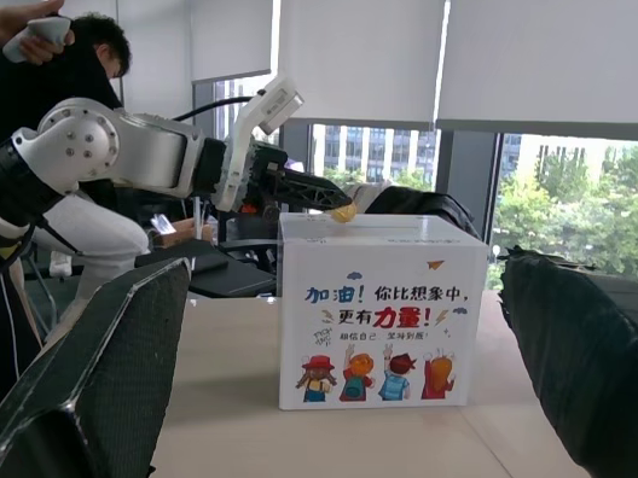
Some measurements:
Give me the depth of the point located at (343, 213). Tell me briefly.
The point located at (343, 213) sits about 16.6 in away.
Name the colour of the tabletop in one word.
Beige
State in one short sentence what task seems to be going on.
A robot arm seems to be placing a small yellowish object on the box or picking it up.
What's the z-distance of pixel (636, 330) from the camera? Tell me briefly.
Maybe 2.6 in.
I'd like the distance from the camera to pixel (28, 146). Tell me briefly.
Close to 12.6 in.
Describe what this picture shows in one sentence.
A robot arm reaches over a printed box on a table in an office, with a person and large windows behind it and dark gripper jaws in the foreground.
From this vantage point, how far off is pixel (465, 301)? Tell me briefly.
The camera is 15.3 in from pixel (465, 301).
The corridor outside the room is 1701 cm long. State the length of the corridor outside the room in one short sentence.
The corridor outside the room is 1701 cm long.
